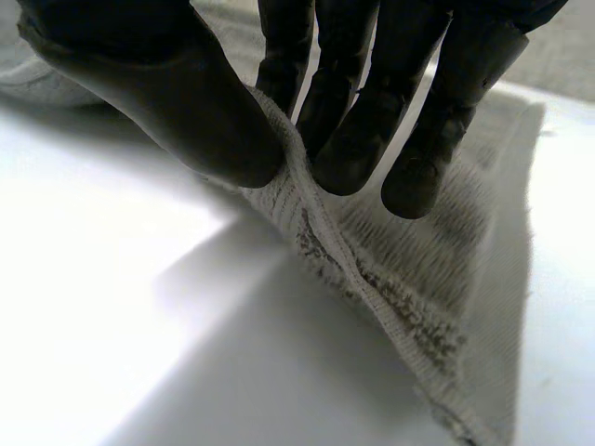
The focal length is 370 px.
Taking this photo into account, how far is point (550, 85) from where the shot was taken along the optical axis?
51.7cm
